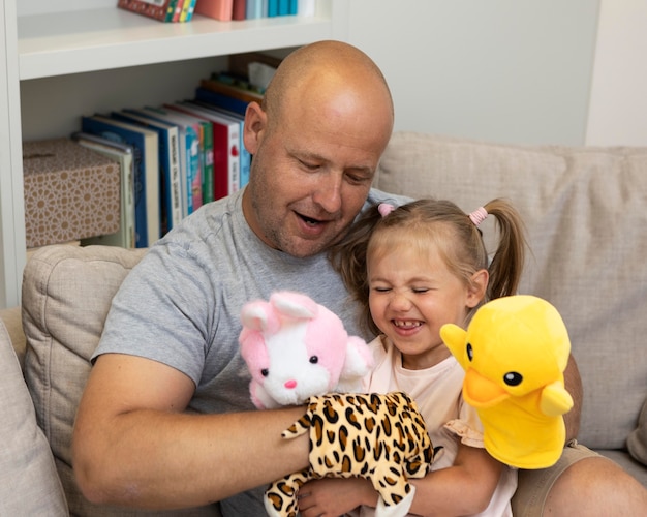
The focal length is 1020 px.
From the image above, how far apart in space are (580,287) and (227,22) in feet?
3.07

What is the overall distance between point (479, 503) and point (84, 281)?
713 millimetres

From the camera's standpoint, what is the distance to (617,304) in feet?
6.28

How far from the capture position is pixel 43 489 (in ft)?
4.92

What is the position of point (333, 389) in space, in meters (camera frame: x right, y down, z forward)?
(0.01, 0.18, 1.41)

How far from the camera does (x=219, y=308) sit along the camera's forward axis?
1.62 m

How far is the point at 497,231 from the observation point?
194cm

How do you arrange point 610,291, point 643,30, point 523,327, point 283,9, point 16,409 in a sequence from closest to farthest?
1. point 523,327
2. point 16,409
3. point 610,291
4. point 283,9
5. point 643,30

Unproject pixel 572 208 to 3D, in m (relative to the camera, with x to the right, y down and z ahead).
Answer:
(0.47, -0.10, 1.94)

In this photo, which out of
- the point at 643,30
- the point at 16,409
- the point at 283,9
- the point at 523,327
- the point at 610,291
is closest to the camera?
the point at 523,327

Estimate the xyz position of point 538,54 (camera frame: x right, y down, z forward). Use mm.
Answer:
(556, -527, 2645)

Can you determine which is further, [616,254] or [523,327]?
[616,254]

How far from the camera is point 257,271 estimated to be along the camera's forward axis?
1669 millimetres

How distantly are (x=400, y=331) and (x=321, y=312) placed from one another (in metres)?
0.25

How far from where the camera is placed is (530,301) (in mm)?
1306

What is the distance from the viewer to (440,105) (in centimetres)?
251

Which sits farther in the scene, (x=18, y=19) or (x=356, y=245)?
(x=18, y=19)

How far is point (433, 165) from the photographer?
1.98 meters

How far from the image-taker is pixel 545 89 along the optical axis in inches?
107

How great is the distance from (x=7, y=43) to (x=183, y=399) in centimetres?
75

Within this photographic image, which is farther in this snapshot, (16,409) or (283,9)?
(283,9)

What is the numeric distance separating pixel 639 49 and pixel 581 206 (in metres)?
1.10

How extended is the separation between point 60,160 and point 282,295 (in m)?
1.04
